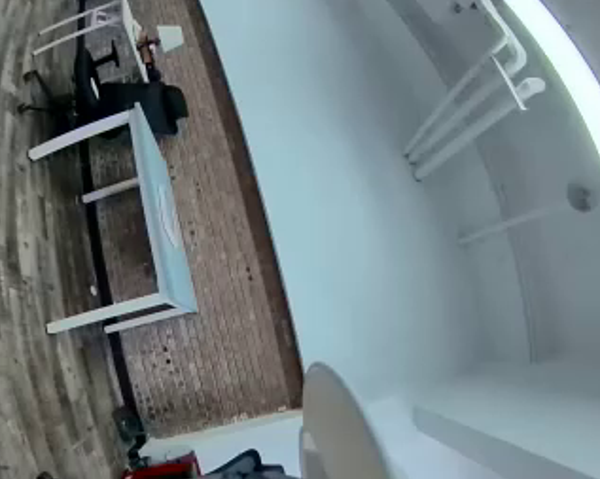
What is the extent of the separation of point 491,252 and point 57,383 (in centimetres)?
333.0

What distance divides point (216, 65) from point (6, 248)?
104.57 inches

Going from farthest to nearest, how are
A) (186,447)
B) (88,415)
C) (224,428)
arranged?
(224,428), (186,447), (88,415)

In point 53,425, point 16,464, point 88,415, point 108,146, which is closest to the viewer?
point 16,464

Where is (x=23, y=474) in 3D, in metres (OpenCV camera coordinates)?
(-1.108, 0.871, 0.542)

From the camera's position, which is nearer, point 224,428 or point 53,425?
point 53,425

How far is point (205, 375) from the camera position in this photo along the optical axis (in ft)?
6.356

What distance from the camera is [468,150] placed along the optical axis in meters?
2.662

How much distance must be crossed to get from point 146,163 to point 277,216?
108.4 centimetres

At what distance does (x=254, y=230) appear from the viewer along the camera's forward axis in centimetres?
238.9

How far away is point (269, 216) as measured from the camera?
2303mm

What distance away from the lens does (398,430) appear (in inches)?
72.68

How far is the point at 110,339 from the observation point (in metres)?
1.848

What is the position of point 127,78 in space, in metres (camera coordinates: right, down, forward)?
(-1.630, -1.759, 2.592)

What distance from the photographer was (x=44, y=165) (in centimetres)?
158.4

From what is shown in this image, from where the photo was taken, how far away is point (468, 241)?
2.561 metres

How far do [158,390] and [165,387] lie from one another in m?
0.072

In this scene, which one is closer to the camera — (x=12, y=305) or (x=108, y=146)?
(x=12, y=305)

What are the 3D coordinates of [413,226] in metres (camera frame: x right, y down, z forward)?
(0.997, -0.143, 2.578)

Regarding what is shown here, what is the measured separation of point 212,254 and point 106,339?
110.8 centimetres

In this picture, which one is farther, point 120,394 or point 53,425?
point 120,394

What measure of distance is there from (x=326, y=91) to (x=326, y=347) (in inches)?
92.17

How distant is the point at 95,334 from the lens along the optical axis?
1.667 metres
